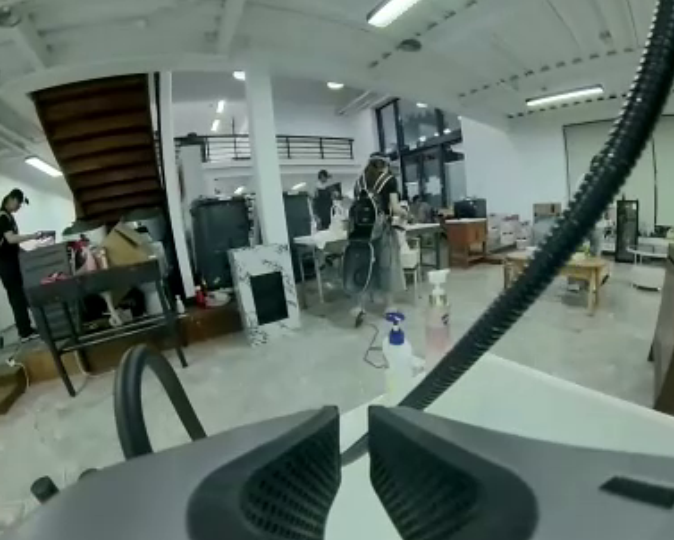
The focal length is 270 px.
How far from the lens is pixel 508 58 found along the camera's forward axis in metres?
2.549

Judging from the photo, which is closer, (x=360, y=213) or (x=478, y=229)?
(x=360, y=213)

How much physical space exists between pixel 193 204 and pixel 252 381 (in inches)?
72.73

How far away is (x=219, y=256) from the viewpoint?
8.425ft

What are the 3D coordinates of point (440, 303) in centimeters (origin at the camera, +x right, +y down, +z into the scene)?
(22.6, 7.2, 56.0)

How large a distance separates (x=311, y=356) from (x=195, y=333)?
3.906 feet

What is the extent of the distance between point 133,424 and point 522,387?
72.2cm

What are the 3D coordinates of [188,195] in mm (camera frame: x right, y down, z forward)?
(-1935, -977, 3239)

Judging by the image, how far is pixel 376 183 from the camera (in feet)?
7.163

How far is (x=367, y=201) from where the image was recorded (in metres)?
2.147

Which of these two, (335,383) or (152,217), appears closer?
(335,383)

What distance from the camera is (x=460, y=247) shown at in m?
4.135

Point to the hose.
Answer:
(615, 145)

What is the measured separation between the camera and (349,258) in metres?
2.288

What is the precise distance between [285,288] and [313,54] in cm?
260.7

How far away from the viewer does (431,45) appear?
2.292m

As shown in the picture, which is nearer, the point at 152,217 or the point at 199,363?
the point at 199,363

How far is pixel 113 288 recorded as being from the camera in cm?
156.2
